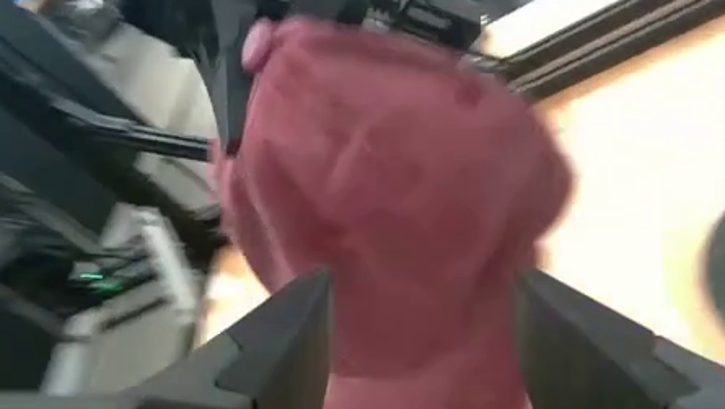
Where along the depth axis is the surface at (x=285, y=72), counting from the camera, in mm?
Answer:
Maybe 146 mm.
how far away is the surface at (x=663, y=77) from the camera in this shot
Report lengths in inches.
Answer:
About 18.8 in.
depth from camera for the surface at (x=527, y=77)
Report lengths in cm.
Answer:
Depth: 57.1 cm.
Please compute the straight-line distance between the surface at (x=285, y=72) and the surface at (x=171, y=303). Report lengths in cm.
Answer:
About 59.1 cm apart.
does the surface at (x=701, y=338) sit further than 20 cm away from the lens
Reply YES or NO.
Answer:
YES
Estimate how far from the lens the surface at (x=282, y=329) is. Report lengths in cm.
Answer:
7.5 cm, roughly.
